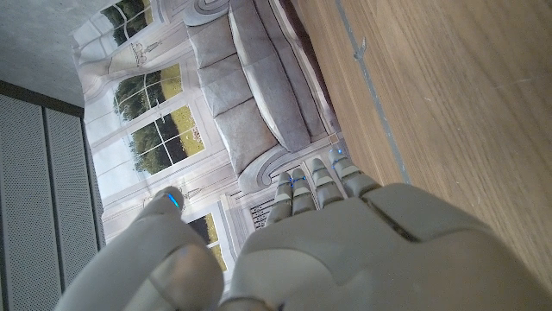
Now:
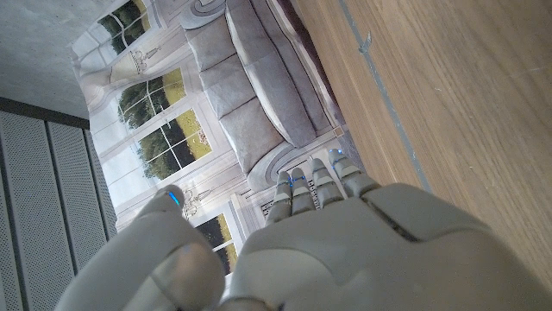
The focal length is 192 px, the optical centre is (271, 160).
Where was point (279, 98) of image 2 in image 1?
[276, 101]
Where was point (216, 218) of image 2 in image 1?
[204, 218]
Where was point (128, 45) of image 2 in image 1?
[129, 37]
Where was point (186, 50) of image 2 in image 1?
[187, 46]
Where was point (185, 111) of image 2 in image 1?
[181, 106]
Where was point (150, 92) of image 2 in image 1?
[147, 85]
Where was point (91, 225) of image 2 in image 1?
[81, 215]
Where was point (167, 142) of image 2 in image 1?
[160, 136]
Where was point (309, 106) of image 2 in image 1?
[305, 111]
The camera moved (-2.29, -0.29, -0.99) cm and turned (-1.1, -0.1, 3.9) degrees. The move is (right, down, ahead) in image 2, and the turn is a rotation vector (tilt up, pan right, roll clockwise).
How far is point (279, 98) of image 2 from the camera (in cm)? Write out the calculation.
In image 1: (276, 101)
Lens distortion: small
With the camera's turn undone = (276, 101) rotated by (1.1, 0.1, -3.9) degrees = (272, 97)
Shift in x = 272 - 279 = -7 px, too small to triangulate
Depth by eye ~ 63.5 cm
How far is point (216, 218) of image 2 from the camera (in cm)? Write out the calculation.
In image 1: (204, 218)
Lens distortion: small
With the camera's turn undone = (204, 218) rotated by (1.1, 0.1, -3.9) degrees = (209, 218)
Shift in x = 209 - 216 = -7 px, too small to triangulate
Depth by eye ~ 64.3 cm
